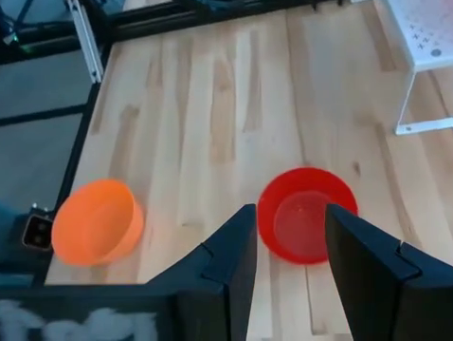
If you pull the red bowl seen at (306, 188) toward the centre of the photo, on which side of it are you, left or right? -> left
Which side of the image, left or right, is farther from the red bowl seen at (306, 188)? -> left
